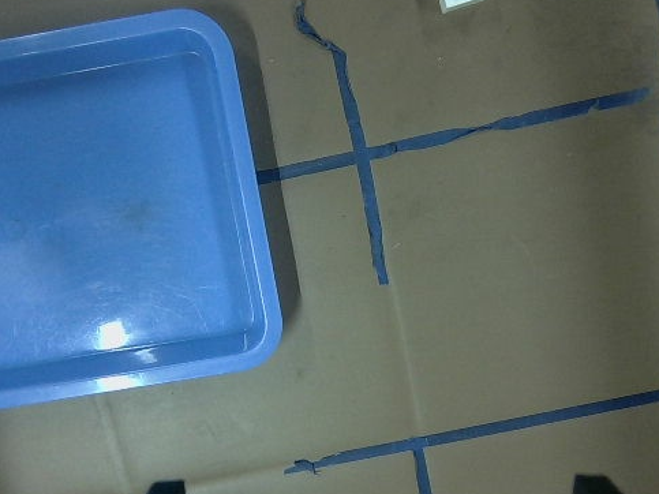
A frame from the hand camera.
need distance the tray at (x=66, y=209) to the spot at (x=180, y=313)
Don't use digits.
one hundred eighteen millimetres
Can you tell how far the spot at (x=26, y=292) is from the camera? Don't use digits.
five hundred one millimetres
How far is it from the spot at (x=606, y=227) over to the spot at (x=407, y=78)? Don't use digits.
one hundred ninety-two millimetres
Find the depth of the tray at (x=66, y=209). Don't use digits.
four hundred ninety-one millimetres
